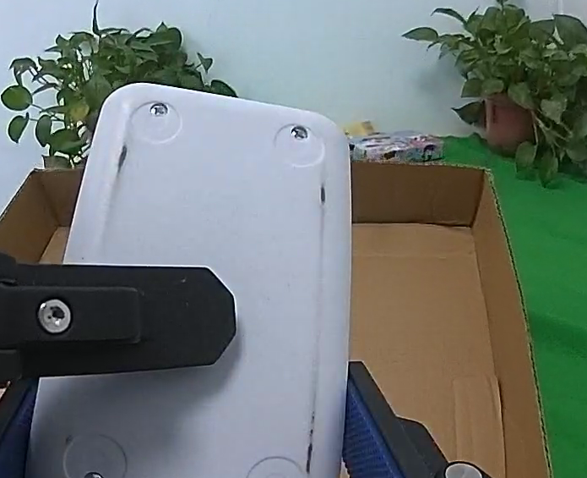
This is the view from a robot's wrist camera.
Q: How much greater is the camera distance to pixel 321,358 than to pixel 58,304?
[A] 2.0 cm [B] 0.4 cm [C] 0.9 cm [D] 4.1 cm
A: D
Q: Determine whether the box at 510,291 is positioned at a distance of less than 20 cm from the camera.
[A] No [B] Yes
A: A
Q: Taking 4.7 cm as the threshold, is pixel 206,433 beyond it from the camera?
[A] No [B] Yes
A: B
